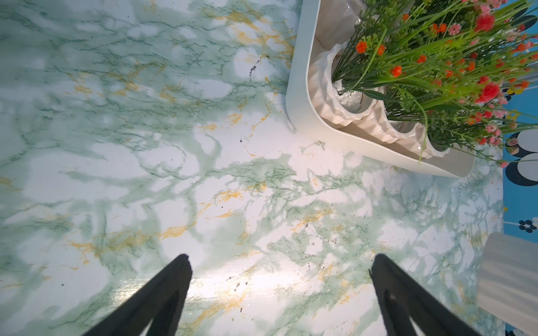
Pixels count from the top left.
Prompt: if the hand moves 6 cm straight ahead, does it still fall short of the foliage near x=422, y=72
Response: Yes

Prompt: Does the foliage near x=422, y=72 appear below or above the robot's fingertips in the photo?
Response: Above

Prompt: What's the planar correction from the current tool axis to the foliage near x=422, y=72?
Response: Right by 12.2 cm / up by 7.7 cm

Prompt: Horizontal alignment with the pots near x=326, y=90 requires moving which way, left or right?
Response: Right

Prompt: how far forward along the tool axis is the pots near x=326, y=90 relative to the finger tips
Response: 15.4 cm

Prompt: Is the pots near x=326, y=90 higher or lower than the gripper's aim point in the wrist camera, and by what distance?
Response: Up by 5.7 cm

